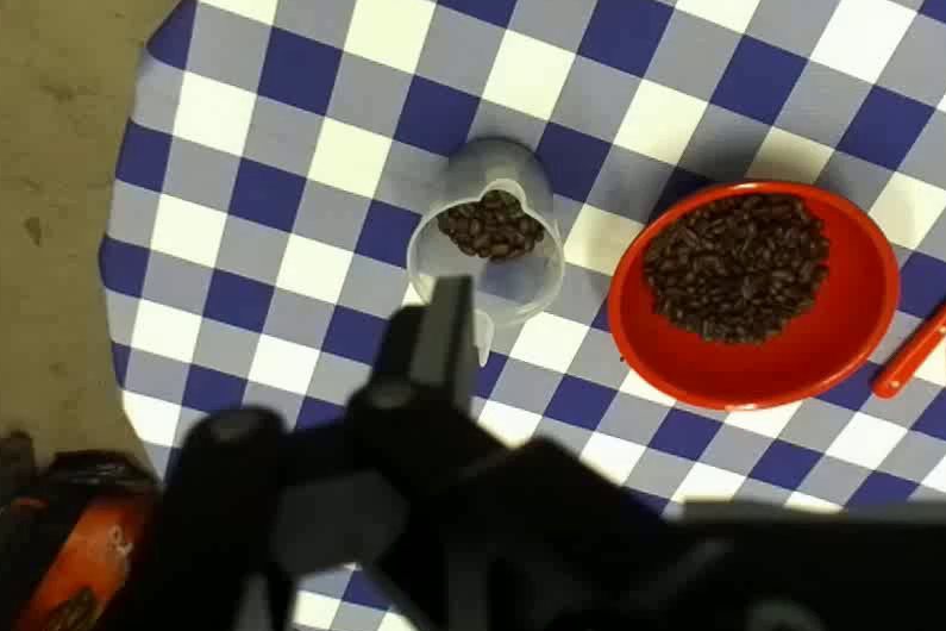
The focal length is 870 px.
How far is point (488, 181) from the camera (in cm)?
46.1
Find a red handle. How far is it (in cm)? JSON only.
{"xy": [895, 374], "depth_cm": 58.1}
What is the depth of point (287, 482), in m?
0.106
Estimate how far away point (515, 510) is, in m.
0.089
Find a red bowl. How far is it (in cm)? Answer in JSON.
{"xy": [710, 374], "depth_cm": 55.1}
